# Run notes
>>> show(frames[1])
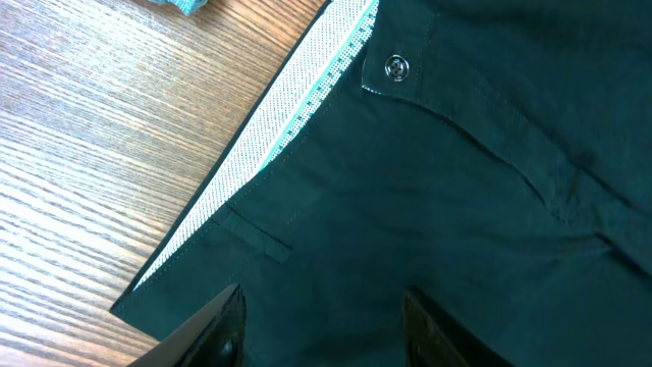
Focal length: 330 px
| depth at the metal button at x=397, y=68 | 0.193m |
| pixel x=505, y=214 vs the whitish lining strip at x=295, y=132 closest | the whitish lining strip at x=295, y=132 |
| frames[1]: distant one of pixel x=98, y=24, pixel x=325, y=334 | pixel x=325, y=334 |
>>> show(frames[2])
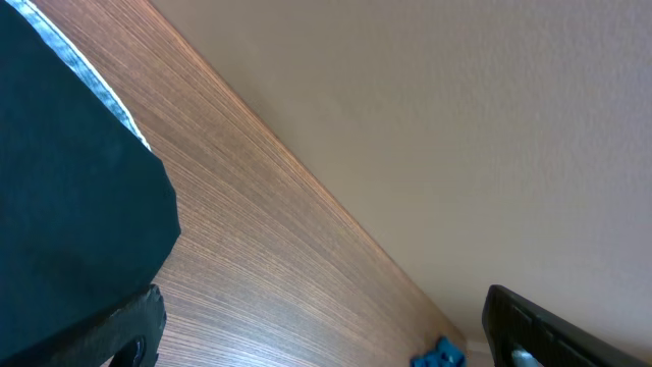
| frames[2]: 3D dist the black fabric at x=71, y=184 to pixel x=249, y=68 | 0.220m |
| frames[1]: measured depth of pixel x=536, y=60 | 0.215m |
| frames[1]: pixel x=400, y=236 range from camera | 0.221m |
